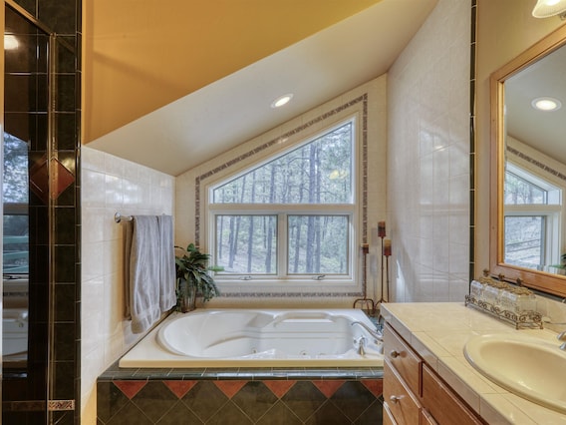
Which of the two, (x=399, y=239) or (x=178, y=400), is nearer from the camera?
(x=178, y=400)

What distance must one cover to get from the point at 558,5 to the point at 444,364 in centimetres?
129

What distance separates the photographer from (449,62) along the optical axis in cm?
164

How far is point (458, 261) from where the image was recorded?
1.56m

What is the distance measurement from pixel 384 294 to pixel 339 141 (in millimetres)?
1548

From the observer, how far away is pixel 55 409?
1530 mm

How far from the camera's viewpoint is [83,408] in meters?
1.55

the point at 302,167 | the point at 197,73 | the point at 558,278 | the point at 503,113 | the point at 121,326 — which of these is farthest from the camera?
the point at 302,167

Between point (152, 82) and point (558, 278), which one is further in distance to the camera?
point (152, 82)

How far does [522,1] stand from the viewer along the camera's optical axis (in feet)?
3.81

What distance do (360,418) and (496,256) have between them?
116 cm

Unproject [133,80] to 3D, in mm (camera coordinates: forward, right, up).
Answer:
(1527, -788, 695)

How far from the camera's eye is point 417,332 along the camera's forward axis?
39.5 inches

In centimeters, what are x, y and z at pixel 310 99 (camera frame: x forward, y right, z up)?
(245, 24, 97)

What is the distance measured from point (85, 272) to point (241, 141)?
1633mm

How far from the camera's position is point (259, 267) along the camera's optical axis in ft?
9.31

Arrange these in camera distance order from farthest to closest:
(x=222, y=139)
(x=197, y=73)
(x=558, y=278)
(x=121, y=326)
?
(x=222, y=139), (x=121, y=326), (x=197, y=73), (x=558, y=278)

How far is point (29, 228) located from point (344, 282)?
233 centimetres

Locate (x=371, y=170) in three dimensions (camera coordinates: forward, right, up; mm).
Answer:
(2756, 855, 409)

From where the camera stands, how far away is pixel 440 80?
1731mm

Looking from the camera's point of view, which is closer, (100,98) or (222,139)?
(100,98)

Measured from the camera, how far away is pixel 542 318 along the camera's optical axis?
1.04 m

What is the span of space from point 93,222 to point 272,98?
138 centimetres
